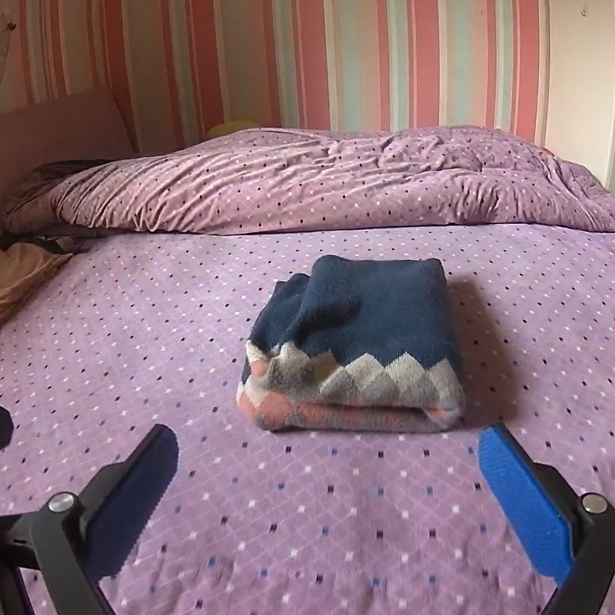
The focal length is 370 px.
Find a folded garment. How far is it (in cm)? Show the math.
Location: (356, 349)
Endpoints: (245, 342), (458, 344)
Span in the image = sqrt((458 - 245)**2 + (344 - 342)**2) = 213 px
Real span ~ 26.4 cm
Distance = focal length * real span / span in the image = 370 * 26.4 / 213 = 45.9 cm
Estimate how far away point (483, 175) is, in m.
0.893
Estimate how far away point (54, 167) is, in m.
1.015
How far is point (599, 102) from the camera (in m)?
0.975
